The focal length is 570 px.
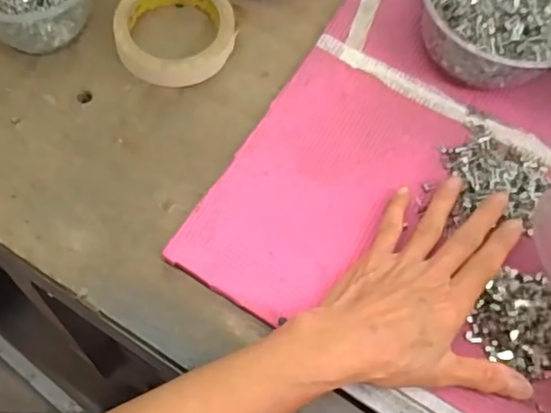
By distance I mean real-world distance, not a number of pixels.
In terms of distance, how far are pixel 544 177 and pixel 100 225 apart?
0.330 meters

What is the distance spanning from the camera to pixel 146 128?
1.502ft

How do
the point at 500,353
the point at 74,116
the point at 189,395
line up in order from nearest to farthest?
the point at 189,395 → the point at 500,353 → the point at 74,116

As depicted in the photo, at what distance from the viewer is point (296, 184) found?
44.5 cm

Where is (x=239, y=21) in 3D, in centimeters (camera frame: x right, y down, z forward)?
(-3.5, -15.5, 51.4)

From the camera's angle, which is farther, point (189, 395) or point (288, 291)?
point (288, 291)

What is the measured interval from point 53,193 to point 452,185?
0.958 feet

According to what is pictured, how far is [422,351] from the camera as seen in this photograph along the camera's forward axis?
37.0 cm

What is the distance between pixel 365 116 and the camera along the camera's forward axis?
0.482 m

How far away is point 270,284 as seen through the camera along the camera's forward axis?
409mm

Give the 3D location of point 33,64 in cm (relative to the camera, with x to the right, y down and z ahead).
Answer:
(-20.3, -11.8, 46.8)

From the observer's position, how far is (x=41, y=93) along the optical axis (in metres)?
0.457

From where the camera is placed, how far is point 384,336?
1.188 feet

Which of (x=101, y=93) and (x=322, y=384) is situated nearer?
(x=322, y=384)

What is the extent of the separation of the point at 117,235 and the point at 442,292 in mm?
227

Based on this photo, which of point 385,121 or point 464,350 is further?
point 385,121

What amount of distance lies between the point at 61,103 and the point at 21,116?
34mm

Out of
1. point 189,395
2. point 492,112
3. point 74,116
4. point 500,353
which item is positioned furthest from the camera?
point 492,112

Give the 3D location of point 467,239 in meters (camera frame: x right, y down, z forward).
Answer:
(0.126, 0.025, 0.420)

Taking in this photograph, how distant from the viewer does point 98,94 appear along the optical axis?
465 mm

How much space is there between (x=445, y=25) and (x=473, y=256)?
166mm

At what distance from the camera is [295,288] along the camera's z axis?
411 millimetres

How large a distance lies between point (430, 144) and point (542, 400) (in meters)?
0.198
